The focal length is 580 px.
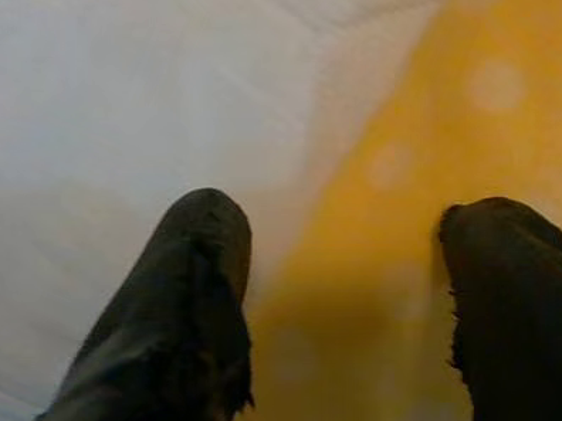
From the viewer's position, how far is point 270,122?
13.0cm

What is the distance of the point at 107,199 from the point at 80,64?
3.1 cm

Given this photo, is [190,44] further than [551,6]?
Yes

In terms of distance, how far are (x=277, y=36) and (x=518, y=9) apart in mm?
54

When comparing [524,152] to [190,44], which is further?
[190,44]

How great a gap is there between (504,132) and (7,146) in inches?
4.12

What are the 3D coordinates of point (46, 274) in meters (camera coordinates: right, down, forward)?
(-0.053, 0.014, 0.133)

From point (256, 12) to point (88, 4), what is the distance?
0.038 m

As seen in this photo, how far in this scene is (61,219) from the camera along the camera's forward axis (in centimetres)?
13.0

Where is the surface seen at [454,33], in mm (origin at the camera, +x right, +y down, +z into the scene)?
(36, -37, 116)

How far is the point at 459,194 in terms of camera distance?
0.109 m

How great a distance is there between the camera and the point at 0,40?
12.8 cm

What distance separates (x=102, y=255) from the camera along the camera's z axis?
0.131 meters

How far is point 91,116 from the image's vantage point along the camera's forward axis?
0.129 meters

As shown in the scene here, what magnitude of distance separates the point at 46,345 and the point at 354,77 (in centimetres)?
9.5

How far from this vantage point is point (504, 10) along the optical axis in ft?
0.363

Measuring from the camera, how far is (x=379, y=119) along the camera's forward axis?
12.2 centimetres

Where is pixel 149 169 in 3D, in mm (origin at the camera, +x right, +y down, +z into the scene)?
(-29, -9, 129)

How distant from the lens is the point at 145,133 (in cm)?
12.9

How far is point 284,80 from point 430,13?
0.040 meters
